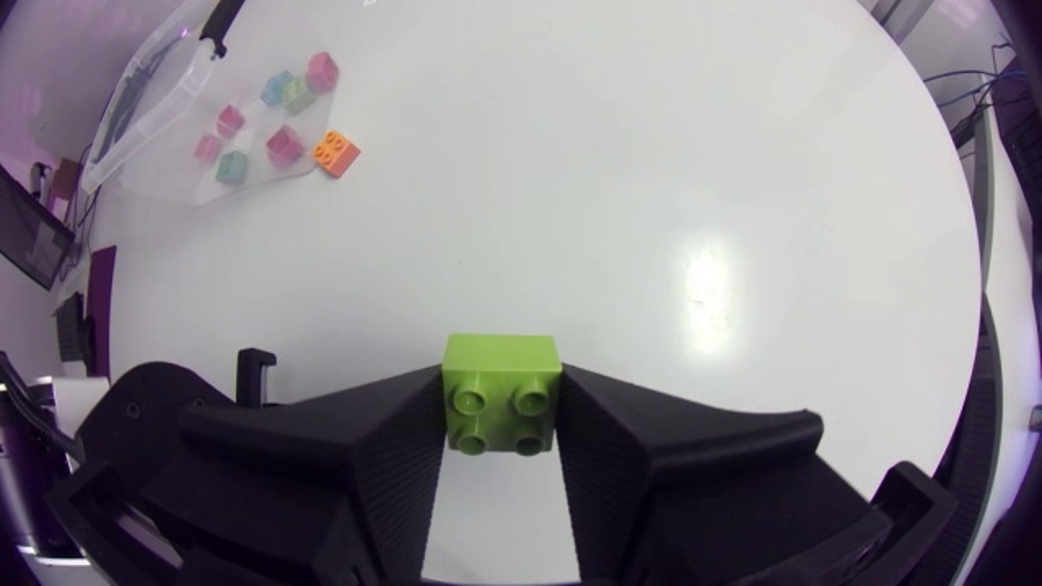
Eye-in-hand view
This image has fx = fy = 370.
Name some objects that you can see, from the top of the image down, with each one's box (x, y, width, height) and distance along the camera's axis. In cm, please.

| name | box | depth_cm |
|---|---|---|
| pink toy block | [306, 52, 33, 42] | 29.9 |
| pink toy block | [265, 125, 39, 43] | 27.4 |
| orange toy block | [313, 130, 47, 47] | 28.8 |

